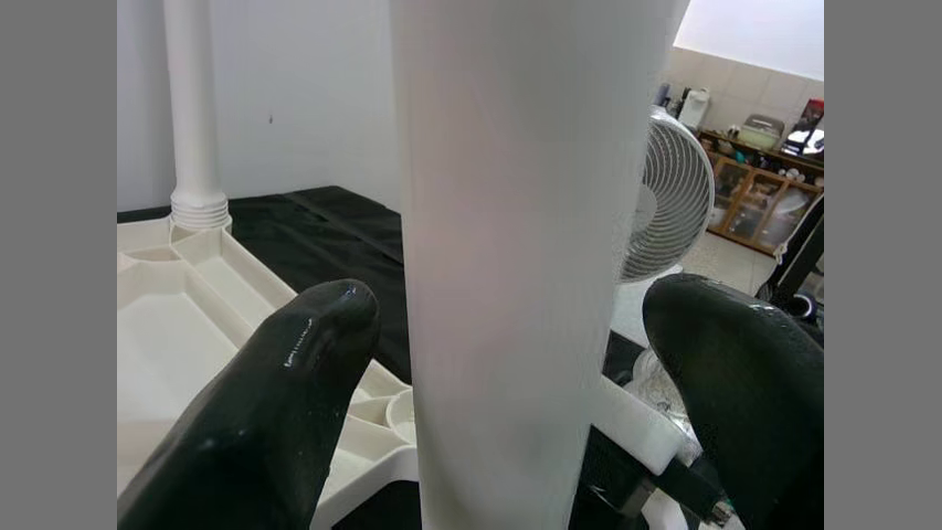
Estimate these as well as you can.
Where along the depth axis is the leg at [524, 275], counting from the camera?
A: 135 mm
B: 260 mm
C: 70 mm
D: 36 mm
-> C
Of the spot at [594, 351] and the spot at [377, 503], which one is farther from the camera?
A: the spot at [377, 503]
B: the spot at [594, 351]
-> A
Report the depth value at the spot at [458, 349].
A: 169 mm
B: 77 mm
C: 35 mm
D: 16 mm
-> B
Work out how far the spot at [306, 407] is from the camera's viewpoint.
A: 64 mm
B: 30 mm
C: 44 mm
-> A
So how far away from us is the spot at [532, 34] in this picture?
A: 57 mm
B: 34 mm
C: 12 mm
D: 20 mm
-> A
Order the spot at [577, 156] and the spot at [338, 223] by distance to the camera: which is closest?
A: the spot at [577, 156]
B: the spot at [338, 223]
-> A
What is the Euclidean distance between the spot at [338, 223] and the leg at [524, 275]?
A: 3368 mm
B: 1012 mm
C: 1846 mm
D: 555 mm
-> D
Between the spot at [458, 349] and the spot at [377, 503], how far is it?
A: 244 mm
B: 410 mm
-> A
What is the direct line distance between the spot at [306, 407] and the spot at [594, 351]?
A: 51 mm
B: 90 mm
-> A
